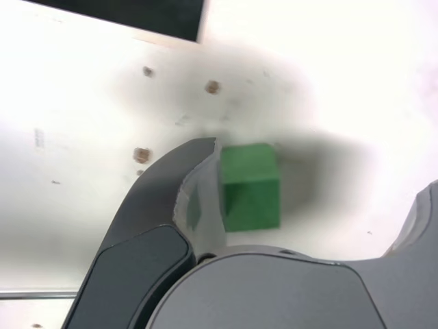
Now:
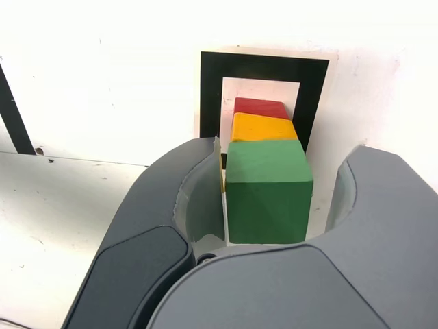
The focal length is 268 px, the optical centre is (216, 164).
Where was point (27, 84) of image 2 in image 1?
out of view
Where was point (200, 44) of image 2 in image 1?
out of view
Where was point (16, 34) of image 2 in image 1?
out of view
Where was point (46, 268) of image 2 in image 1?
out of view
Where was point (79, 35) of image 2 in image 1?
out of view
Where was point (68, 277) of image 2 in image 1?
out of view
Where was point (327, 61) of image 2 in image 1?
out of view
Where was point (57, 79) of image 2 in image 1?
out of view
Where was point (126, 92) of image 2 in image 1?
out of view
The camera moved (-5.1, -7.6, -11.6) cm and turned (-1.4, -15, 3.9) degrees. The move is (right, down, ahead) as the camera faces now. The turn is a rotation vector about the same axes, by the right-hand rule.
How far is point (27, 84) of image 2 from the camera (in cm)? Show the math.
Same point in image 1: out of view, so can't triangulate
Depth: about 23.1 cm
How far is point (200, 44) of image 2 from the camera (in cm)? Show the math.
Same point in image 1: out of view, so can't triangulate
Depth: about 20.2 cm
